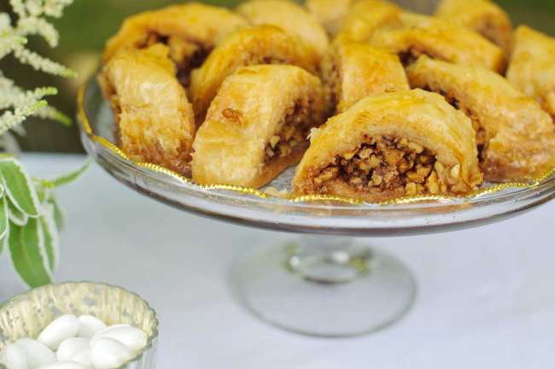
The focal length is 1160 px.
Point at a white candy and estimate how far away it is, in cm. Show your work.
Position in the image: (123, 337)
Opposite edges: (94, 335), (146, 339)
Size in the image = √((146 - 94)² + (339 - 335)²) = 52 px
True size ≈ 2.3 cm
Distance from the camera = focal length · true size / size in the image = 1160 · 2.3 / 52 = 51.3 cm
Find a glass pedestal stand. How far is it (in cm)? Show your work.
Position in the image: (324, 286)
Opposite edges: (234, 281), (413, 293)
Size in the image = √((413 - 234)² + (293 - 281)²) = 179 px
True size ≈ 10.3 cm
Distance from the camera = focal length · true size / size in the image = 1160 · 10.3 / 179 = 66.7 cm
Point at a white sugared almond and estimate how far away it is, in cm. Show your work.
Position in the image: (59, 331)
Opposite edges: (41, 342), (78, 319)
Size in the image = √((78 - 41)² + (342 - 319)²) = 44 px
True size ≈ 2.0 cm
Distance from the camera = focal length · true size / size in the image = 1160 · 2.0 / 44 = 52.7 cm
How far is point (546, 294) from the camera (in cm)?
64.3
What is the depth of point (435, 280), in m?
0.665
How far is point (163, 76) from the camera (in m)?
0.582
